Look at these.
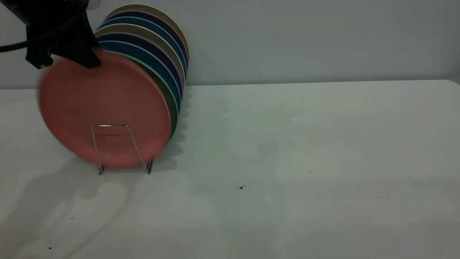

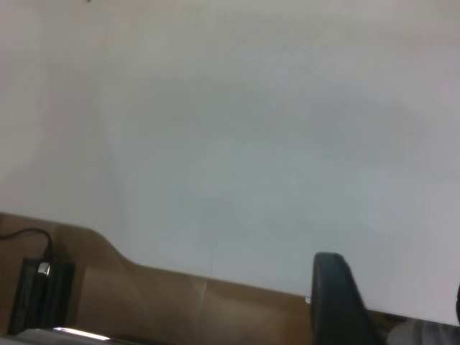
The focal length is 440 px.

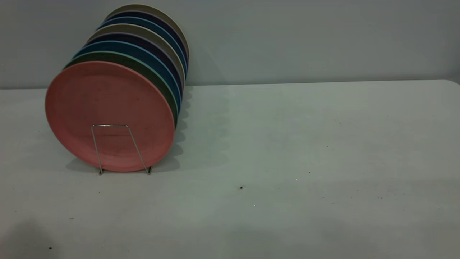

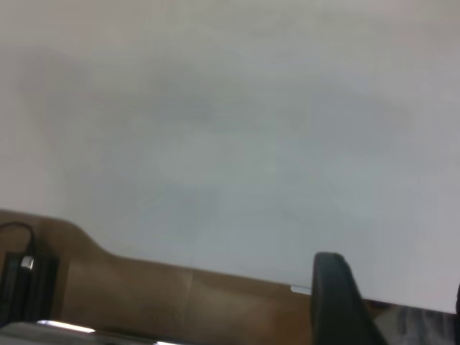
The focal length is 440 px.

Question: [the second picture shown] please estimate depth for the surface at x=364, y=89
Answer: About 0.437 meters

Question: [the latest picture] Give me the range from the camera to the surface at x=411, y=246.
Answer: About 0.393 meters

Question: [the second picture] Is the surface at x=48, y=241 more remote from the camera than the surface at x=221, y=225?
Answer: Yep

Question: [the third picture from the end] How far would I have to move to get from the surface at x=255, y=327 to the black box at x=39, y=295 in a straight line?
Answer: About 0.743 meters

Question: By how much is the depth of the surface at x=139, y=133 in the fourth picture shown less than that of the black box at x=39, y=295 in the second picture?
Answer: 1.086 meters

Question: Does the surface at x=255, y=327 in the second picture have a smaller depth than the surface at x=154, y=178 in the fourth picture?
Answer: Nope

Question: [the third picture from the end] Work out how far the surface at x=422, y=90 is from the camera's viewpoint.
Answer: About 0.433 meters

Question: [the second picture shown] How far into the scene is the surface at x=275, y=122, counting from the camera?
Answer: About 0.434 meters

